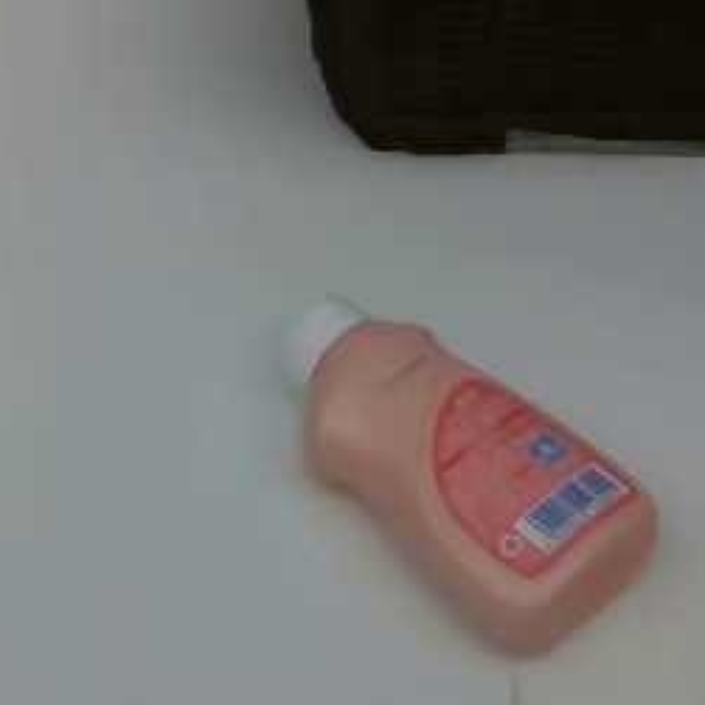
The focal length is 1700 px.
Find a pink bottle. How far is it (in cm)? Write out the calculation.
Location: (495, 495)
Opposite edges: (391, 528), (521, 396)
Apparent span = sqrt((521 - 391)**2 + (528 - 396)**2) = 185 px
Physical span ~ 4.7 cm
Distance = focal length * physical span / apparent span = 1700 * 4.7 / 185 = 43.2 cm
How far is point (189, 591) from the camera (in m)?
0.435
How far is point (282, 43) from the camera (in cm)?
56.2
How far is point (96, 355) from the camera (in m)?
0.482
